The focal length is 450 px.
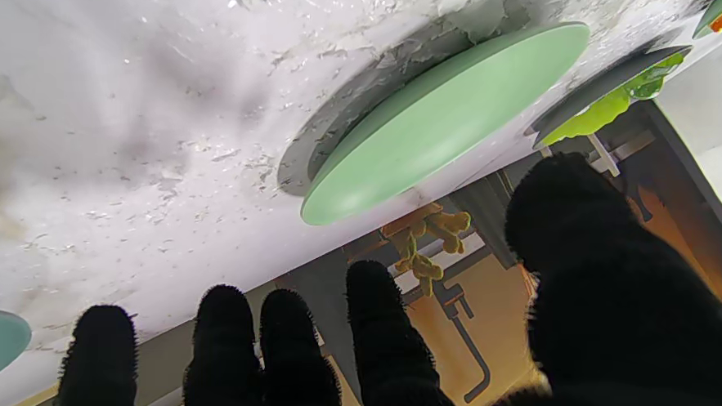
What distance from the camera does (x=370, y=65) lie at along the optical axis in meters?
0.184

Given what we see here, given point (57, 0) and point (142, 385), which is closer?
point (57, 0)

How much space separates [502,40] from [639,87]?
17.36 inches

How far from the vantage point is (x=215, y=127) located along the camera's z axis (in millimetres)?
158

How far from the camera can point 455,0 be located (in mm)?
175

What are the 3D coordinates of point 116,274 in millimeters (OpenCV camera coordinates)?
(-136, 40, 231)

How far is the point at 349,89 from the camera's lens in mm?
194

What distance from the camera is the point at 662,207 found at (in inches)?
39.94

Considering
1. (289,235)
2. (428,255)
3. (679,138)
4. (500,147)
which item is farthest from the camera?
(679,138)

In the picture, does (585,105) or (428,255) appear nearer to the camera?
(585,105)

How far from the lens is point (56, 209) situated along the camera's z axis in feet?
0.473

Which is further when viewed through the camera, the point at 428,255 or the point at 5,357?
the point at 428,255

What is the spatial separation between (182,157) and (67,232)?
56mm

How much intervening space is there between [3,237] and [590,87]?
510 mm

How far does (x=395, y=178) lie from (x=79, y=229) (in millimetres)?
213

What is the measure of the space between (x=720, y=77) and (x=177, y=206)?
6.669 ft

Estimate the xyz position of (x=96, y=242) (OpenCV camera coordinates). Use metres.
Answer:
(-0.117, 0.017, 0.184)

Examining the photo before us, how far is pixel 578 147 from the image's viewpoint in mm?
967

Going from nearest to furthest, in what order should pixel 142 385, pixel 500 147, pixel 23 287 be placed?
1. pixel 23 287
2. pixel 142 385
3. pixel 500 147

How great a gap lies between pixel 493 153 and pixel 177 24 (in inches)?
20.13

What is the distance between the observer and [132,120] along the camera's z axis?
12.7 cm

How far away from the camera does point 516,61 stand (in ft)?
0.795

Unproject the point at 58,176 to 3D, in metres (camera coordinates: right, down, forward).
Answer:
(-0.094, -0.009, 0.129)
